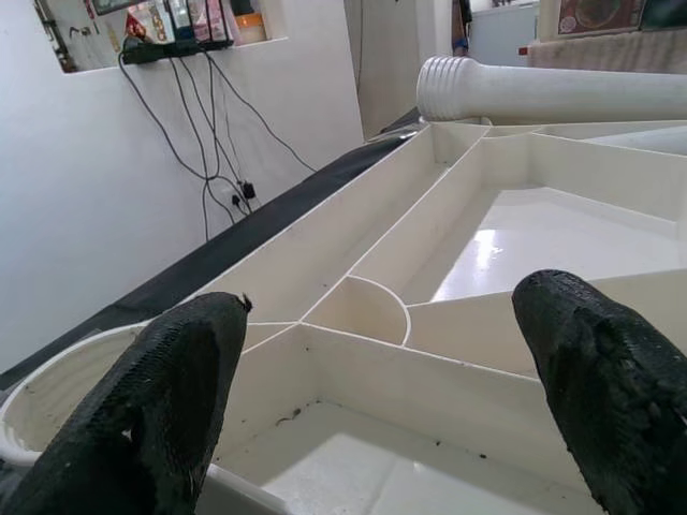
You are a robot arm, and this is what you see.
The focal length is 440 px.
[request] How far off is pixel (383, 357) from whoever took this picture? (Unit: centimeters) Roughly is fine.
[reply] 14 cm
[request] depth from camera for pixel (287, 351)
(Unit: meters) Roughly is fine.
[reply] 0.16 m
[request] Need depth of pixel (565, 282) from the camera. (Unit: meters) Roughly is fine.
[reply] 0.09 m
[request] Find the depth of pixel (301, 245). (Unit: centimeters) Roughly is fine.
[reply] 21 cm
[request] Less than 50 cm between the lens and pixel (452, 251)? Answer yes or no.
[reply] yes
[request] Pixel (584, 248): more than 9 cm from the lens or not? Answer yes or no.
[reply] yes
